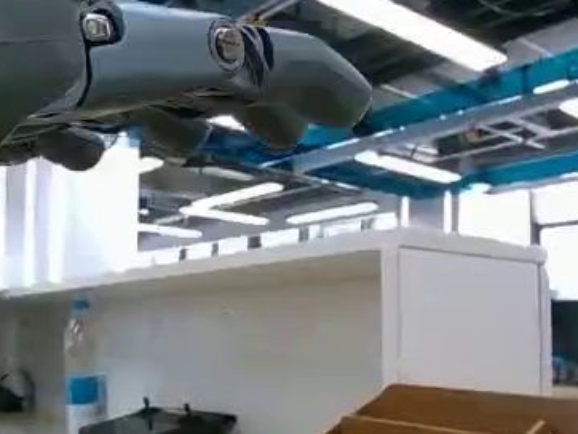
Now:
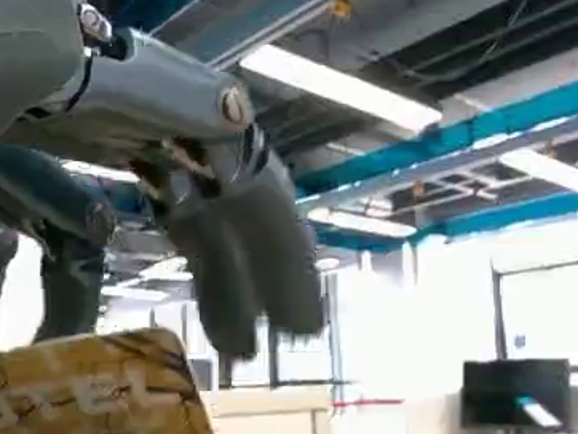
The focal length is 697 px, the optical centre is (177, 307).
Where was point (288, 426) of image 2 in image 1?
[527, 272]
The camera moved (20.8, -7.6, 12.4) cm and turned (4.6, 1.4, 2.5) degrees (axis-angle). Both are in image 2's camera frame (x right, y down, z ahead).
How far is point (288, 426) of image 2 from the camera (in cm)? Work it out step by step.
Match in image 1: (527, 272)
Lens distortion: small
With the camera's turn undone = (527, 272) rotated by (-4.6, -1.4, -2.5) degrees = (505, 313)
Parallax in x = 505 - 288 = 217 px
Pixels from centre = 505 - 177 = 328 px
Depth = (focal length · move right - pixels from centre · move ahead) / parallax = (697 · 20.8 - 328 · 12.4) / 217 = (14497.6 - 4067.2) / 217 = 10430.4 / 217 = 48.1 cm
